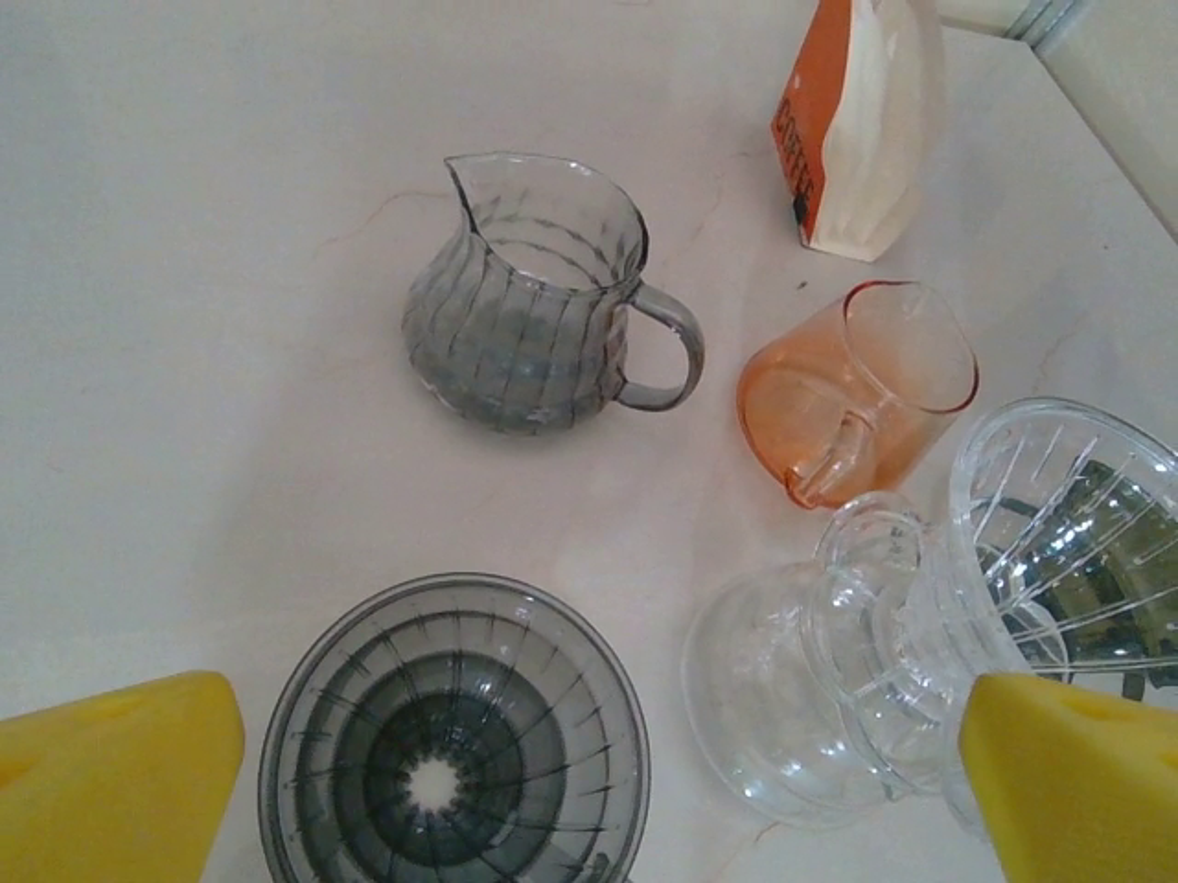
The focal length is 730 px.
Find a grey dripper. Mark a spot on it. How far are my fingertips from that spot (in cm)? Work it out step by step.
Where the fingertips would meet: at (601, 709), depth ≈ 9.4 cm
Grey dripper: at (453, 736), depth ≈ 25.8 cm
Ahead = object depth − fingertip depth = 25.8 − 9.4 = 16.4 cm
Right of the fingertips ≈ -5.0 cm
Down from the fingertips ≈ 7.1 cm
Distance = √(ahead² + right² + down²) = √(16.4² + (-5.0)² + 7.1²) = 18.6 cm
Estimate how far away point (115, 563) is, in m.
0.266
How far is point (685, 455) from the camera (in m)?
0.371
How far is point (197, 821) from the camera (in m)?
0.086
